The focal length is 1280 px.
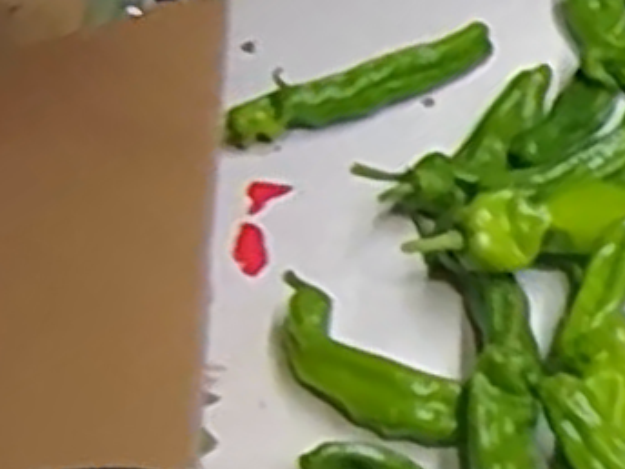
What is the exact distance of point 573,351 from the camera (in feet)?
2.29

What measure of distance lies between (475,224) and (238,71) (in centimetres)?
24.5

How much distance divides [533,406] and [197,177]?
0.777 ft

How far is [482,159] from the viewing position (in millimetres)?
805

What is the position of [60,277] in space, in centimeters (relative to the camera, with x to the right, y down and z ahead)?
(-10.2, 1.7, 54.5)

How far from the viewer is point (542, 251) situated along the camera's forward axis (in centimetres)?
74.9

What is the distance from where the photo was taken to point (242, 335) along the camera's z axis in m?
0.74

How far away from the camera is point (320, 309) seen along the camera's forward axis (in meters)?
0.74

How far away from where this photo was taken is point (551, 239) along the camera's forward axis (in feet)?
2.45

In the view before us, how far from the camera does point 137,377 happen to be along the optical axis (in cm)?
53.5

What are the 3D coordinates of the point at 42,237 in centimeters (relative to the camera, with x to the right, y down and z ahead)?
(-11.1, 0.1, 55.5)

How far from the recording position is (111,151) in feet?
1.86

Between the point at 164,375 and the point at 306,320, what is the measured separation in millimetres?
191

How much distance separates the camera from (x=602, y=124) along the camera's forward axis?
0.83 metres

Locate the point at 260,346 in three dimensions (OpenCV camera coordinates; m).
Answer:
(-0.028, 0.063, 0.736)
